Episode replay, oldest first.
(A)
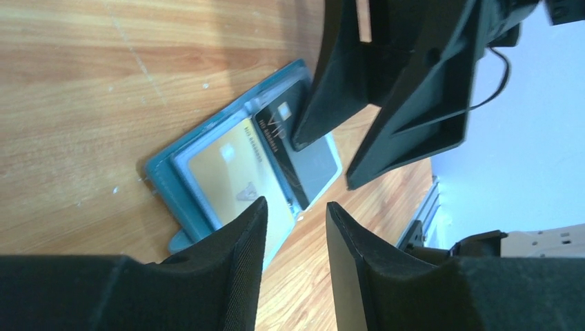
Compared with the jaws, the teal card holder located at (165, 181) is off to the left.
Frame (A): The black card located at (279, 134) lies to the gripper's left.
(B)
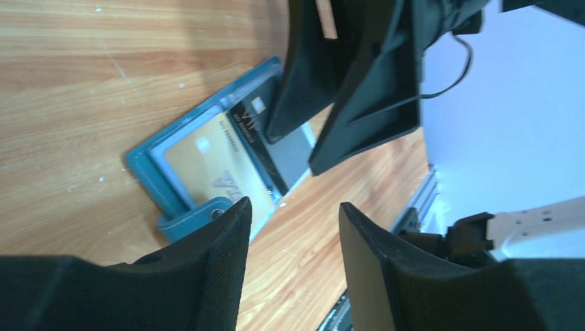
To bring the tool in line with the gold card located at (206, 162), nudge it left.
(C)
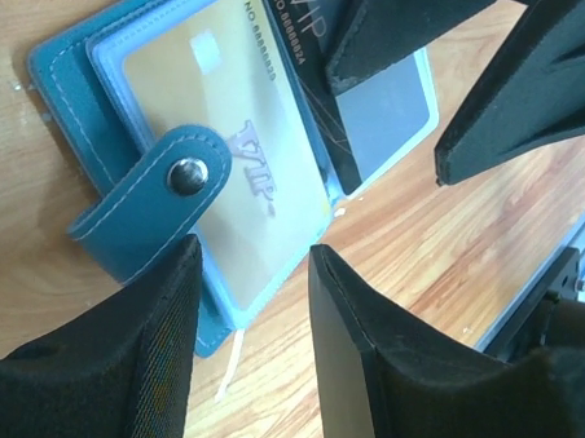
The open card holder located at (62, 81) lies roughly 6.5 cm from the fingertips.
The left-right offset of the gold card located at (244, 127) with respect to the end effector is 0.4 cm to the left.
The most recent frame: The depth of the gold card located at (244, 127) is 16.5 cm.
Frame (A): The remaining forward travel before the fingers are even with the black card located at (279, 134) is 6.9 cm.
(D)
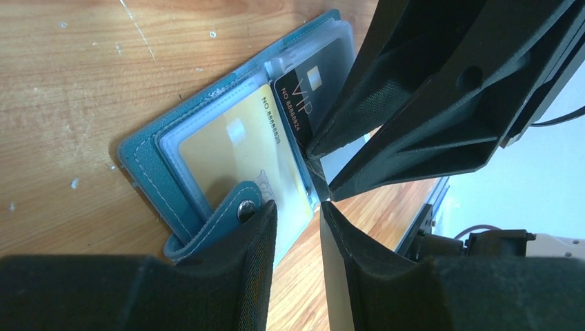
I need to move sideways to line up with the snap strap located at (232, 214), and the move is 2.5 cm to the left.
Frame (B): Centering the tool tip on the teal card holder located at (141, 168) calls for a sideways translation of 8.8 cm to the left.
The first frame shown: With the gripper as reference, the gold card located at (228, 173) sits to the left.
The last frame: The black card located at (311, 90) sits 6.1 cm from the gripper's fingertips.
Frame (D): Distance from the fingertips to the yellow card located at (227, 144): 4.7 cm.
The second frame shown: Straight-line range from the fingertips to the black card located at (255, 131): 9.6 cm.
